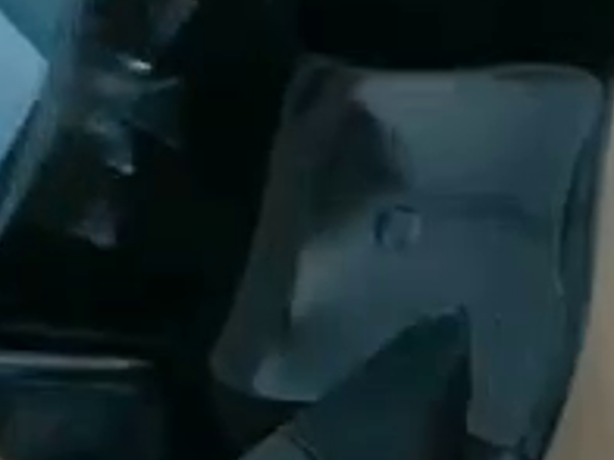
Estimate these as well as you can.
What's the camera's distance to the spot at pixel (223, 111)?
around 0.151 m

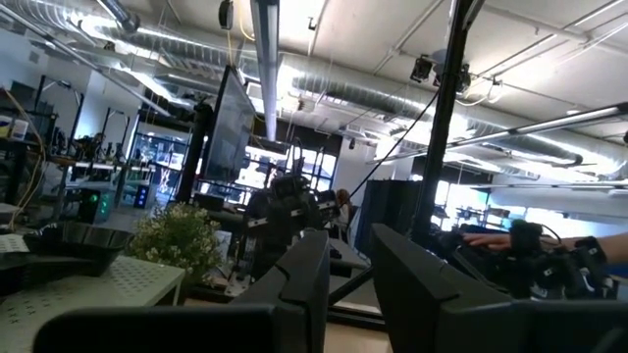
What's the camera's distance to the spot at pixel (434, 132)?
around 0.818 m

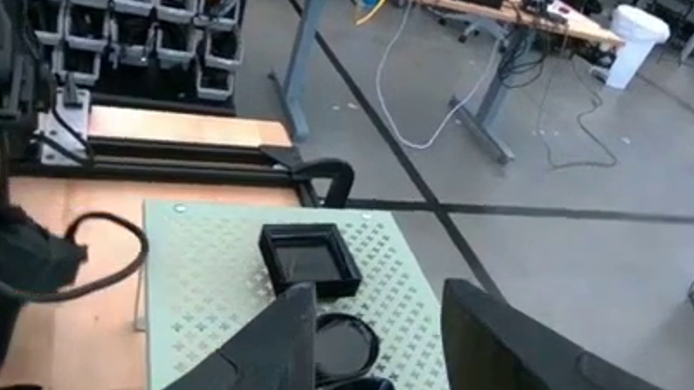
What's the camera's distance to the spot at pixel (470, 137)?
around 3.066 m

